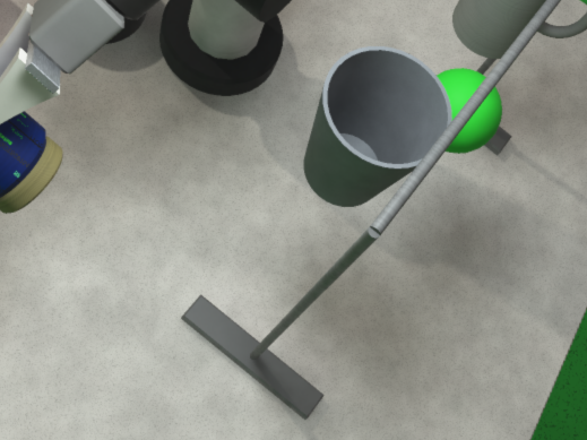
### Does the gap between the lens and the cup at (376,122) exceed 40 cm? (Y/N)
Y.

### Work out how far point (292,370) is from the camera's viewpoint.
About 84.6 cm.

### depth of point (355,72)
About 57.7 cm.

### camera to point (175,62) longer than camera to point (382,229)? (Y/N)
Y.

